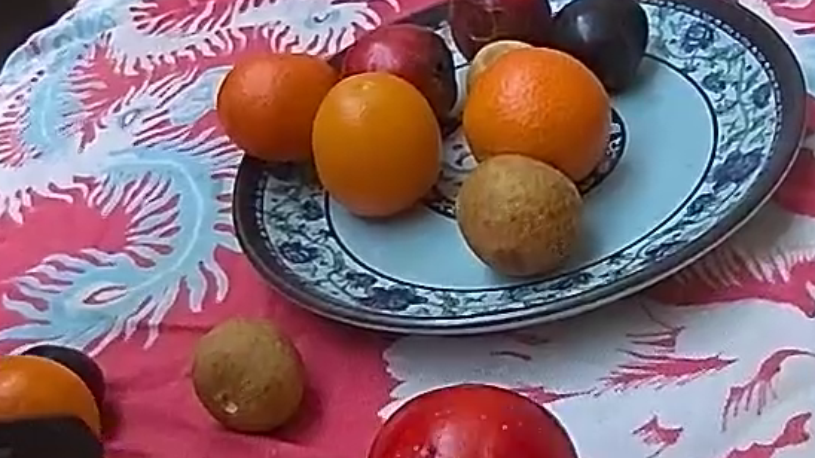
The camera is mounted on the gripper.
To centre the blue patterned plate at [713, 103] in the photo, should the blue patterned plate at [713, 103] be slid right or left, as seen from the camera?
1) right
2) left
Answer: 2) left
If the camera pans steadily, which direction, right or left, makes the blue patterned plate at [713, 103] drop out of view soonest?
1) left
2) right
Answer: 1) left
